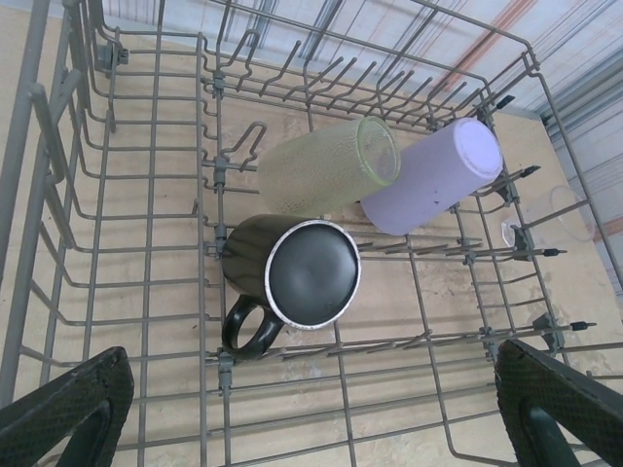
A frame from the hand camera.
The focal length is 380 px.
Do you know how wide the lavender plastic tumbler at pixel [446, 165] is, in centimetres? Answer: approximately 7.0 cm
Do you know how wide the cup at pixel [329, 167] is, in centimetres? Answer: approximately 6.9 cm
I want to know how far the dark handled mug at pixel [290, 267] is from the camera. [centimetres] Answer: approximately 26.5 cm
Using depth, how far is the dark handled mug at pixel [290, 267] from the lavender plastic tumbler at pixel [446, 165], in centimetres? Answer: approximately 17.0 cm
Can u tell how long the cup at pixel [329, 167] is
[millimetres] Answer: approximately 129 mm
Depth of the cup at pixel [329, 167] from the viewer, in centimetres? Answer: approximately 30.5 cm
